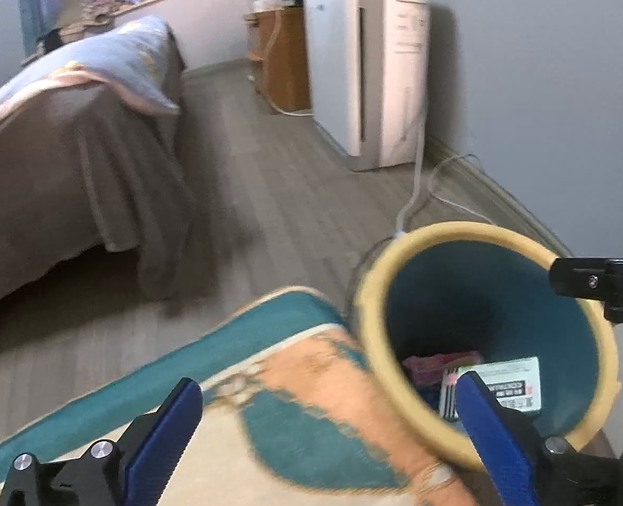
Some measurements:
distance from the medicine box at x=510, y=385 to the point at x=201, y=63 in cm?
310
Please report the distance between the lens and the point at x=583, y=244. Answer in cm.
50
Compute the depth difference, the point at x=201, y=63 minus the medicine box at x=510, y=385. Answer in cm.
215
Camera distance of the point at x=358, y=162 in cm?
92
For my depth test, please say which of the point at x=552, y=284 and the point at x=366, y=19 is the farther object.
point at x=366, y=19
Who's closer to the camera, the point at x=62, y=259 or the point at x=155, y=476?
point at x=155, y=476
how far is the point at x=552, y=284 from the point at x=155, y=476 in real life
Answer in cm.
18
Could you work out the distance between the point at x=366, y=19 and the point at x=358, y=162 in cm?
42
